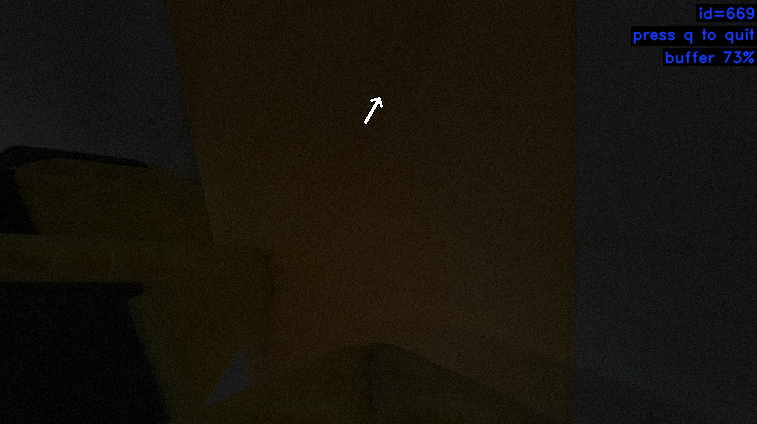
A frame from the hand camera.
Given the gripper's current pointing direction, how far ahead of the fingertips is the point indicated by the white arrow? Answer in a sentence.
In the pointing direction, the distance still to close between the jaws and the point indicated by the white arrow is 3.9 centimetres.
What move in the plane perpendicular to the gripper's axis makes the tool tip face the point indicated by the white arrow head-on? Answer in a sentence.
Lining the jaws up with the point indicated by the white arrow requires a translation of 0.2 centimetres right and 3.7 centimetres up.
